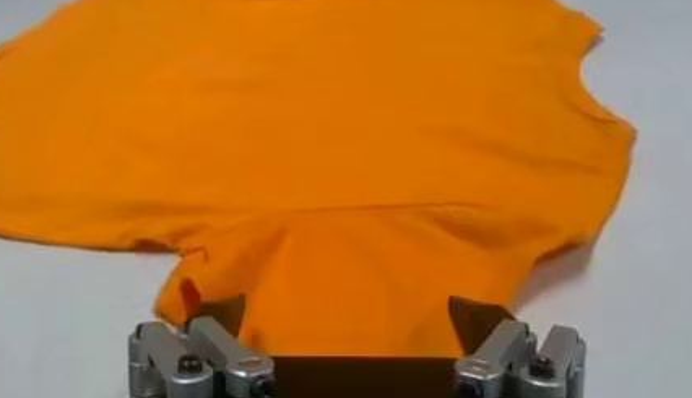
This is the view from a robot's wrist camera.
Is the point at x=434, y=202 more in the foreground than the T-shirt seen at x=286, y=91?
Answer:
Yes.
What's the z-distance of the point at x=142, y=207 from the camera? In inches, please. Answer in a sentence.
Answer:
The camera sees the point at x=142, y=207 at a depth of 11.9 in.
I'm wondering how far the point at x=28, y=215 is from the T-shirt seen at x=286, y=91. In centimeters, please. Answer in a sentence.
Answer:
The straight-line distance between the T-shirt seen at x=286, y=91 and the point at x=28, y=215 is 19.4 cm.
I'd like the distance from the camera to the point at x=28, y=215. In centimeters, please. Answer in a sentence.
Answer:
The camera sees the point at x=28, y=215 at a depth of 30.5 cm.
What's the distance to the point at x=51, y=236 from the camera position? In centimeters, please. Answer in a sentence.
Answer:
From the viewpoint of this photo, the point at x=51, y=236 is 28.9 cm away.
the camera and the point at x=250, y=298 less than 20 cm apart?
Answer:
No.
